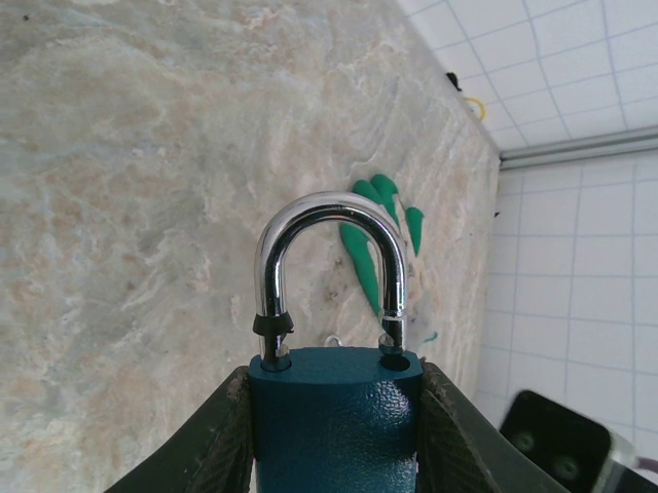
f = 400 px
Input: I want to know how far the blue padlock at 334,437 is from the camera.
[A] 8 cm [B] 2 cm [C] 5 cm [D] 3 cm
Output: A
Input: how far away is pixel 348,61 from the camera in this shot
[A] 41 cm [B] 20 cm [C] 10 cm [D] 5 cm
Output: A
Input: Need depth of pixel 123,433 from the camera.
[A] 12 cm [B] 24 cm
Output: B
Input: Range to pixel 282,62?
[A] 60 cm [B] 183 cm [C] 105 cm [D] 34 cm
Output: D
